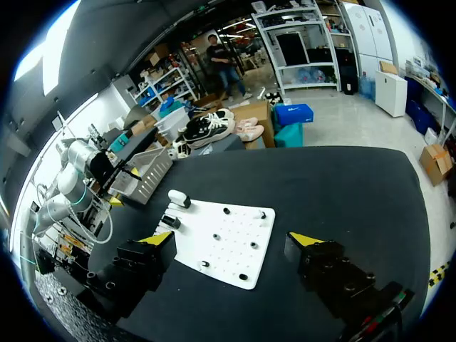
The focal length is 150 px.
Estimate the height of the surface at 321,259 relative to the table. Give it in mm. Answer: 184
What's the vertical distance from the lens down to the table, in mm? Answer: 264
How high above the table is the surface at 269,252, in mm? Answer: 0
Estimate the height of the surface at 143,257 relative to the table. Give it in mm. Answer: 215
